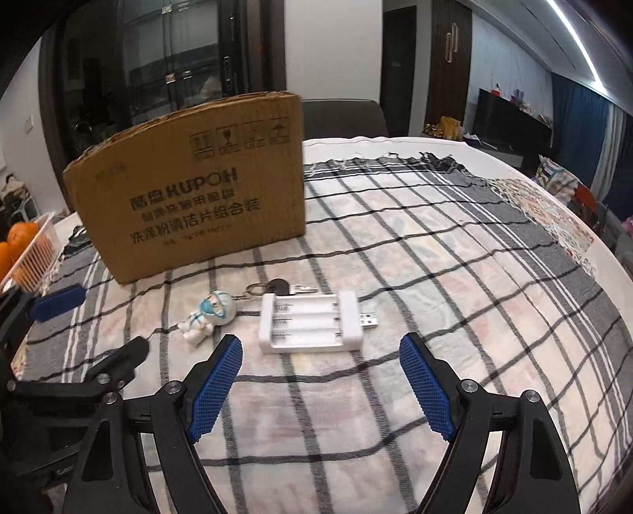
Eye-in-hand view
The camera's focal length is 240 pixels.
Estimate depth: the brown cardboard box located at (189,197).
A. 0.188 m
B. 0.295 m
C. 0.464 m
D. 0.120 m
A. 0.188 m
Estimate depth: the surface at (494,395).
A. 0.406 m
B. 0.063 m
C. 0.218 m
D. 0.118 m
B. 0.063 m
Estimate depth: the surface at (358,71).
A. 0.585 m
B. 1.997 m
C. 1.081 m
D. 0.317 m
C. 1.081 m
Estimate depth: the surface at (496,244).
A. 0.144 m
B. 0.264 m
B. 0.264 m
